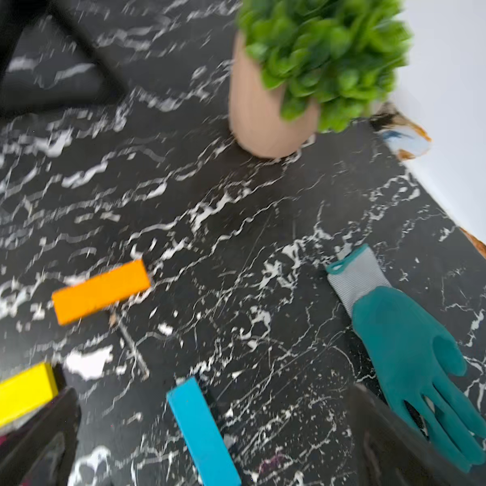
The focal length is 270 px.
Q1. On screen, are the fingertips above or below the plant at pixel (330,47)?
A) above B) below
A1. B)

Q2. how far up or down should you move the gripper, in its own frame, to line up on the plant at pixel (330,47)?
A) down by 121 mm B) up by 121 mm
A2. B)

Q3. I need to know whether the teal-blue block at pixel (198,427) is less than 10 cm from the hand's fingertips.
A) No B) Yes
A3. A)

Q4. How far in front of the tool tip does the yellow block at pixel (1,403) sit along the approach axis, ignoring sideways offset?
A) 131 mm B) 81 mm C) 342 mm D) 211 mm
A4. B)

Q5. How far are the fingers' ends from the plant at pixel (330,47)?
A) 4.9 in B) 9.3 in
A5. B)

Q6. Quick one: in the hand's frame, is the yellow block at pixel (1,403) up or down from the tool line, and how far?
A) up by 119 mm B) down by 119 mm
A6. B)

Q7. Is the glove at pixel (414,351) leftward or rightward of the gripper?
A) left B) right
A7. B)

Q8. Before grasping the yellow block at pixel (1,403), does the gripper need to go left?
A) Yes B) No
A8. A)

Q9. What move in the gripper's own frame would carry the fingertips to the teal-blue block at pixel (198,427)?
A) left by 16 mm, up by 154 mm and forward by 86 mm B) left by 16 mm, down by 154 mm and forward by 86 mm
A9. B)

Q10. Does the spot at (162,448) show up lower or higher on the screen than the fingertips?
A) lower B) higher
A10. A)

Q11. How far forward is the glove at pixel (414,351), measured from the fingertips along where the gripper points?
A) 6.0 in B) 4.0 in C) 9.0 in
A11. A)

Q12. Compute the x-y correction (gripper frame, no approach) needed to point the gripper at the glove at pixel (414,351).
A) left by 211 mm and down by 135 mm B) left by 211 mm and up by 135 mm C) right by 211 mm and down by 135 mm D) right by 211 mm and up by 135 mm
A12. C)

